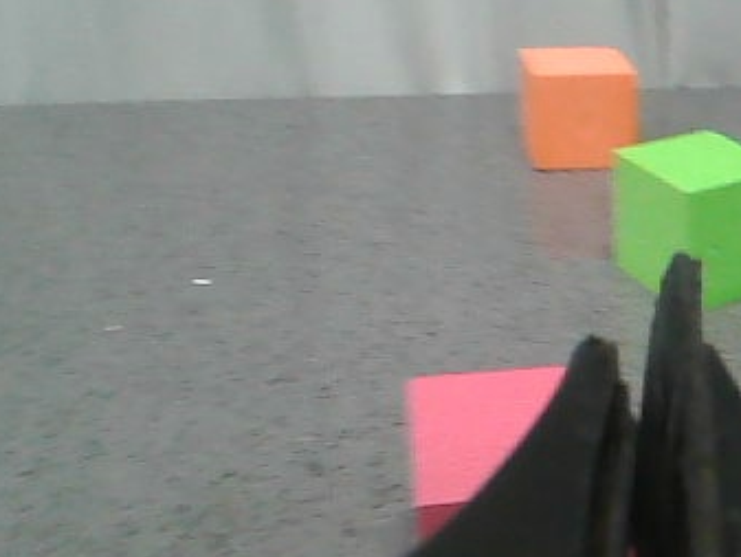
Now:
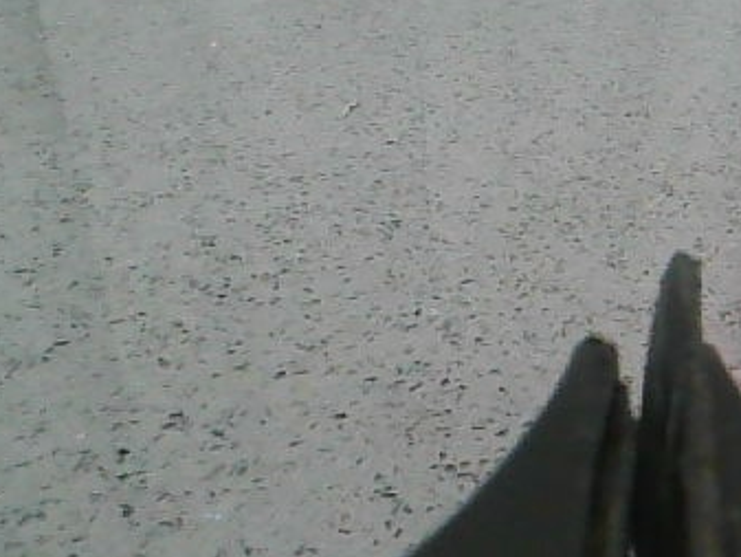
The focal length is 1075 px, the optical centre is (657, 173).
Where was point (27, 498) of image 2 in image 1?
out of view
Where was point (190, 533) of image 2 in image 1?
out of view
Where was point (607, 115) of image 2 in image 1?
[245, 396]
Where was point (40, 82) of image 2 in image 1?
out of view
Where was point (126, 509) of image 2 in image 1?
out of view
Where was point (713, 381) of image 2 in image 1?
on the gripper
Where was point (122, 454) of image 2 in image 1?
out of view
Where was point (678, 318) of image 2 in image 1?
on the gripper
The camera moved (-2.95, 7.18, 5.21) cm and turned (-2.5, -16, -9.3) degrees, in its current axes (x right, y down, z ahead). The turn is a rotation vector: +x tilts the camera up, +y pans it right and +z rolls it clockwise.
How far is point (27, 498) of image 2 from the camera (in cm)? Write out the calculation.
Same point in image 1: out of view, so can't triangulate
Estimated depth ≈ 20.7 cm
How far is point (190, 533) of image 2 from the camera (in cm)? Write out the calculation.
Same point in image 1: out of view, so can't triangulate
Estimated depth ≈ 20.2 cm
